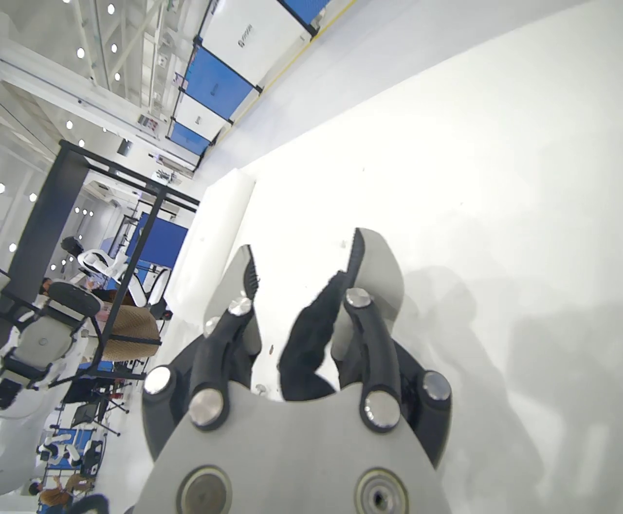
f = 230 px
Query: is the spot at (200, 218) closer than 92 cm to the camera
Result: yes
Query: In this image, is the flat white slab at (219, 234) over 100 cm away from the camera?
Result: no
Query: From the camera, how far is the spot at (156, 69) (cm)? Use a full sentence.
Result: The depth of the spot at (156, 69) is 427.9 cm.
Query: Given 36 cm, is the spot at (261, 327) nearer the camera than that?
Result: yes
Query: Can you measure the flat white slab at (219, 234) to the spot at (156, 69) (cm)? Use a full sentence.
Result: The Euclidean distance from the flat white slab at (219, 234) to the spot at (156, 69) measures 582.1 cm.
Query: Compare the depth of the spot at (276, 175) and the spot at (246, 276). Which is farther? Use a full sentence.
Result: Between the spot at (246, 276) and the spot at (276, 175), the one that lies farther from the camera is the spot at (276, 175).
Query: What distance separates the spot at (478, 113) from the camera (cm)? Use a full sentence.
Result: The range from the camera to the spot at (478, 113) is 15.8 cm.
